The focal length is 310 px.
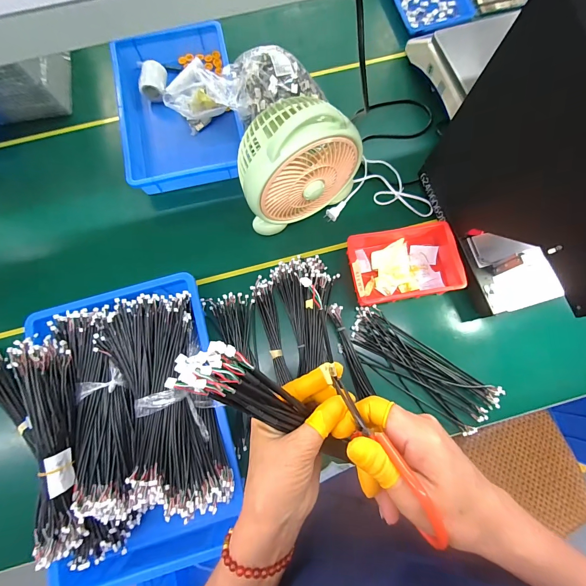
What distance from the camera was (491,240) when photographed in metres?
0.611

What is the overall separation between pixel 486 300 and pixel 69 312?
70.5cm

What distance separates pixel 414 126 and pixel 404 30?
27.9 cm

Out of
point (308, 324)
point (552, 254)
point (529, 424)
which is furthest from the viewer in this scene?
point (529, 424)

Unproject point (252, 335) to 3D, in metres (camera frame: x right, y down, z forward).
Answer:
(-0.077, 0.082, 0.598)

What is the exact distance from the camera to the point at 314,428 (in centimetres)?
22.9

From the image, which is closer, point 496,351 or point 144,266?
point 496,351

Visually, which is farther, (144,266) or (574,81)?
(144,266)

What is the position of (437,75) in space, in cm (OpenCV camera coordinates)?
(30.1, -45.4, 65.0)

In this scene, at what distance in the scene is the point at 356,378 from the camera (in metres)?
0.568

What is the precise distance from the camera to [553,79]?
0.341m

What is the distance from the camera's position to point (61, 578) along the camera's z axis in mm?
444

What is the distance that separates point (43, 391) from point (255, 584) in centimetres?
40.5

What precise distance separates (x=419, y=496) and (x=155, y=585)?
35.99 inches

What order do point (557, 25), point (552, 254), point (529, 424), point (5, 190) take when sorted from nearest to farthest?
point (557, 25)
point (552, 254)
point (5, 190)
point (529, 424)

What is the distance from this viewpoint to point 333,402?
0.775ft

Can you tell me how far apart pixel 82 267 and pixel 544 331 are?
0.994 meters

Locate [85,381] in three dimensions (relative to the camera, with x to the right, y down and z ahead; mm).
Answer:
(-323, 138, 484)

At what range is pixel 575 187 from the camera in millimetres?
353

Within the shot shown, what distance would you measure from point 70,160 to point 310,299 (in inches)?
26.28

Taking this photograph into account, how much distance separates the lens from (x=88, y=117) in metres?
0.763

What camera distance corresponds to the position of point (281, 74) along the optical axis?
60.9 centimetres
